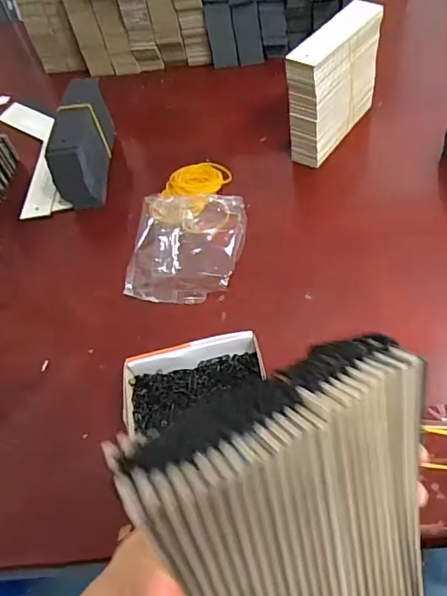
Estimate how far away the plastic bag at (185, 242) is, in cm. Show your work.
Endpoints: (132, 249), (242, 249)
Actual size ≈ 10.0 cm
Size in the image = 242 − 132 = 110 px
Focal length ≈ 490 px
Distance from the camera = focal length × actual size ÷ size in the image = 490 × 10.0 ÷ 110 = 44.5 cm
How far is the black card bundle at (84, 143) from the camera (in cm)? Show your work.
Endpoints: (92, 78), (74, 209)
Actual size ≈ 14.0 cm
Size in the image = √((92 − 74)² + (209 − 78)²) = 132 px
Distance from the camera = focal length × actual size ÷ size in the image = 490 × 14.0 ÷ 132 = 52.0 cm
